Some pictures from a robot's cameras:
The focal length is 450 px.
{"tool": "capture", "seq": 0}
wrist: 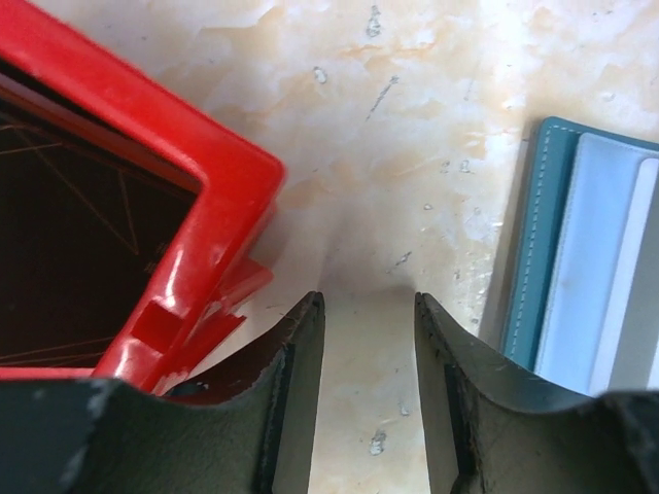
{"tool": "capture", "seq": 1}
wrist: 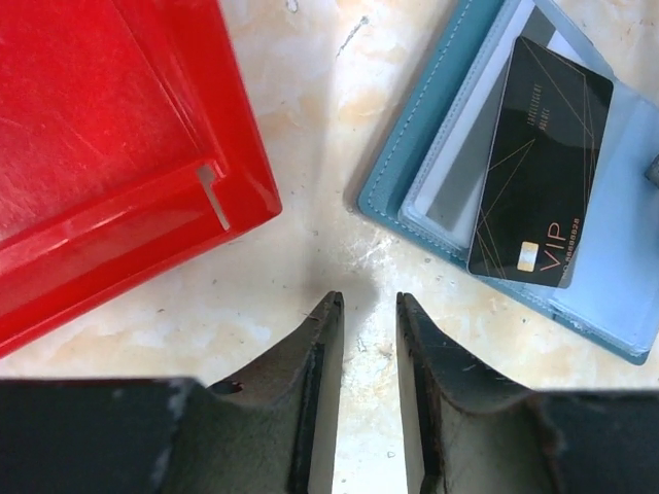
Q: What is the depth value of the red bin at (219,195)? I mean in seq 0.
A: 8 cm
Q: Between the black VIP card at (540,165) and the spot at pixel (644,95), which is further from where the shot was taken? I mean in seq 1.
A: The spot at pixel (644,95)
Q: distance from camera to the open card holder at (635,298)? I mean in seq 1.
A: 18 cm
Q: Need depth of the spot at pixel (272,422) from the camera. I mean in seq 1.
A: 5 cm
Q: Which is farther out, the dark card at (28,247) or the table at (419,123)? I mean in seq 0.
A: The table
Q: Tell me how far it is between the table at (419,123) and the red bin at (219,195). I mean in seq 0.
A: 9 cm
